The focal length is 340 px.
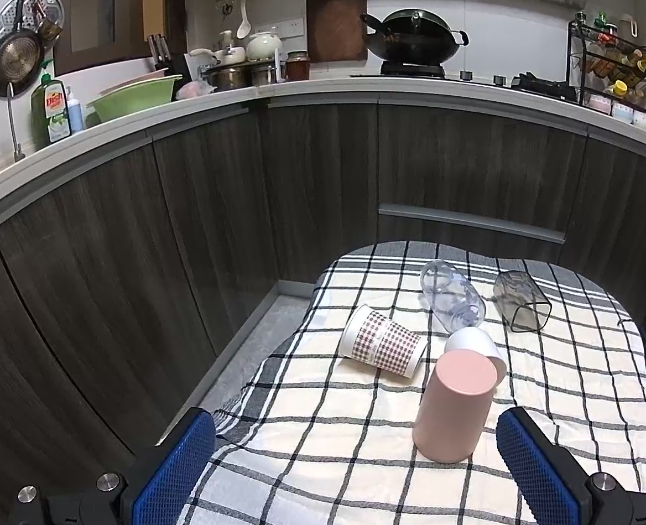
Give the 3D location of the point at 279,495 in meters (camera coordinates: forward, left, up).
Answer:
(0.259, 0.046, -0.212)

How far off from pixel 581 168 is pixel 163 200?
107.3cm

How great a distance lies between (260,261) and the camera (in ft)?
3.860

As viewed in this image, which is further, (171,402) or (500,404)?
(171,402)

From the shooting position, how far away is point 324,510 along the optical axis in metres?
0.249

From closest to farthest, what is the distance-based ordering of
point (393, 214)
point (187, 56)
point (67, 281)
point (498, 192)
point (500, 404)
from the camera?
point (500, 404)
point (67, 281)
point (498, 192)
point (393, 214)
point (187, 56)

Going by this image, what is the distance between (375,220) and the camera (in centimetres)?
106.1

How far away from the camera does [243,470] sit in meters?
0.279

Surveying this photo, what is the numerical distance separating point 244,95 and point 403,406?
905 mm

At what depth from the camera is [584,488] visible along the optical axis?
4.9cm

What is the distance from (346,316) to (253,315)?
2.437 feet

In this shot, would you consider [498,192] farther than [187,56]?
No

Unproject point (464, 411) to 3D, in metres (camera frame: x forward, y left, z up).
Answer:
(0.249, -0.119, -0.124)

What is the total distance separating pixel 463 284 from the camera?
0.448m

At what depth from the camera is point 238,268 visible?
1050mm

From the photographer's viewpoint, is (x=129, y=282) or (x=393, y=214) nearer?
(x=129, y=282)

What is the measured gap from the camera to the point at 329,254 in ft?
3.905

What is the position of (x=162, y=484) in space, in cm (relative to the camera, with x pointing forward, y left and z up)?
(6.5, 4.2, -5.3)

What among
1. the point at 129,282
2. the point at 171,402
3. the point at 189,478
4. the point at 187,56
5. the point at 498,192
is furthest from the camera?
the point at 187,56

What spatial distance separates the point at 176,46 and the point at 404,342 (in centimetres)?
168.0

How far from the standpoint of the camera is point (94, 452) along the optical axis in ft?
1.718

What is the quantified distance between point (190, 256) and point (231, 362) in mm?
435

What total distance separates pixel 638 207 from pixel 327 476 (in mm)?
1076
